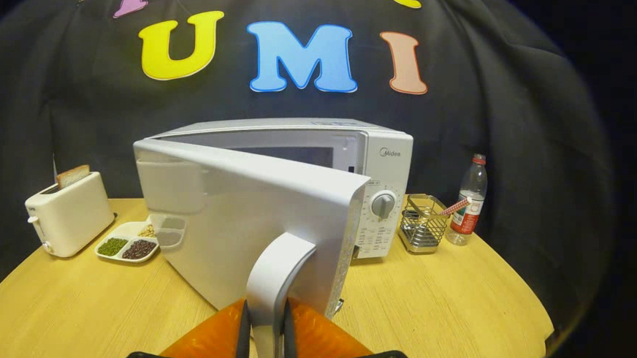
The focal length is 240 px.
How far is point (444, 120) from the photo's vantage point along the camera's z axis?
774 millimetres

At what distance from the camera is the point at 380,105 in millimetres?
750

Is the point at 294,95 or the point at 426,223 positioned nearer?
the point at 426,223

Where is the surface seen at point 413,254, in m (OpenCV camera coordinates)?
(0.187, 0.155, 0.411)

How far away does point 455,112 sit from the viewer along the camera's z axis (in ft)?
2.47

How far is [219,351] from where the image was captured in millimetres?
67

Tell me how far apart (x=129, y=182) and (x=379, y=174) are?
788mm

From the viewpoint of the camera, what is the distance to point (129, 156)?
2.028 ft

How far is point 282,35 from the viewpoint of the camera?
0.63 m

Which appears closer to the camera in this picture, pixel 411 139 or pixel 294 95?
pixel 411 139

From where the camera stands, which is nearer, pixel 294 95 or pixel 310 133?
pixel 310 133

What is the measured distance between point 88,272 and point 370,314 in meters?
0.50

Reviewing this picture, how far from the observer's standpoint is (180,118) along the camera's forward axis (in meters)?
0.65

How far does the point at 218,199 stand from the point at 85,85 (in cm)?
90.2

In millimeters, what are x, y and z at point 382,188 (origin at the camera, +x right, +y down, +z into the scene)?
(91, 13, 332)

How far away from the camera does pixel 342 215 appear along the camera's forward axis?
0.11 m

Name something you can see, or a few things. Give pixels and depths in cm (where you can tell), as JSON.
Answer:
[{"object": "divided tray", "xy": [129, 242], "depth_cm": 36.7}, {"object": "door", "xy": [231, 227], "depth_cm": 15.8}, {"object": "wire basket", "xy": [422, 226]}, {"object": "tabletop", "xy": [70, 315]}, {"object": "toaster", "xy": [71, 217], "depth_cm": 28.8}, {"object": "bottle", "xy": [470, 201], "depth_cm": 34.4}]

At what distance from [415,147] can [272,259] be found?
2.603 ft
